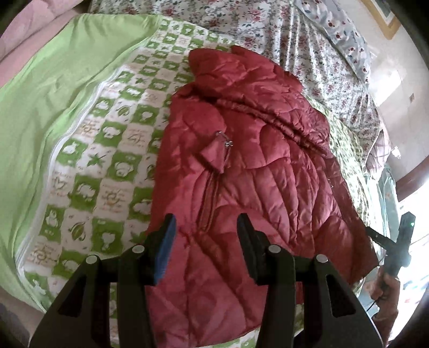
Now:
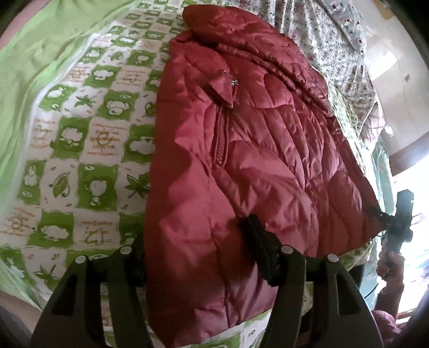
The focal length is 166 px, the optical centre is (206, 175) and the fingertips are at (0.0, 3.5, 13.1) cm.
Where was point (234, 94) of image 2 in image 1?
[227, 157]
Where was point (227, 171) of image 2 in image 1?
[210, 235]
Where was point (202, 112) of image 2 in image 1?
[191, 185]
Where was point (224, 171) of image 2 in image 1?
[207, 236]
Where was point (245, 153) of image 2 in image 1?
[228, 218]
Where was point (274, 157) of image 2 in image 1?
[257, 217]
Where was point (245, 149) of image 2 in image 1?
[229, 214]
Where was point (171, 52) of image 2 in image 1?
[171, 112]
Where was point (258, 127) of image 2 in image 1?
[245, 189]
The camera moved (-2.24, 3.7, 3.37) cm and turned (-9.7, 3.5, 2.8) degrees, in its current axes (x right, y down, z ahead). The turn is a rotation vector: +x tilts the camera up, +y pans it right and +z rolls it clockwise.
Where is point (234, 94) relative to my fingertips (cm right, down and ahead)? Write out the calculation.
In image 1: (227, 157)
Lens distortion: too large to triangulate
Estimated depth: about 18.4 cm
Right of the camera: about 3.4 cm
Down from the camera: about -9.9 cm
From the fingertips = (right, down, depth) - fingertips = (3.4, -9.9, 18.4) - (0.0, 3.5, 13.1) = (3.4, -13.4, 5.3) cm
If I closed now, would that point be between the fingertips? no
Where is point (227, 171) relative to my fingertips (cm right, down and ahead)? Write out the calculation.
In image 1: (210, 235)
Lens distortion: too large to triangulate
Estimated depth: about 14.0 cm
Right of the camera = (x - centre x) * depth / focal length = (227 - 206) * 14.0 / 166 = 1.8 cm
Down from the camera = (y - centre y) * depth / focal length = (171 - 175) * 14.0 / 166 = -0.3 cm
From the fingertips = (right, down, depth) - fingertips = (1.8, -0.3, 14.0) - (0.0, 3.5, 13.1) = (1.8, -3.8, 0.9) cm
If I closed now, would that point be between the fingertips? no
